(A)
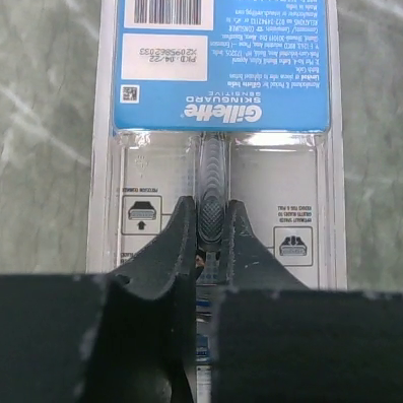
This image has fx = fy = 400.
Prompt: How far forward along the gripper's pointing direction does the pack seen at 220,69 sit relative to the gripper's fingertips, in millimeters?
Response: 38 mm.

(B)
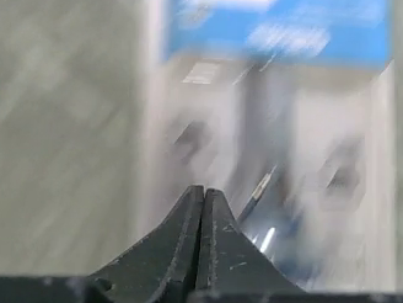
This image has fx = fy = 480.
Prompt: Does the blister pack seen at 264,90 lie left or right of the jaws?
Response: Right.

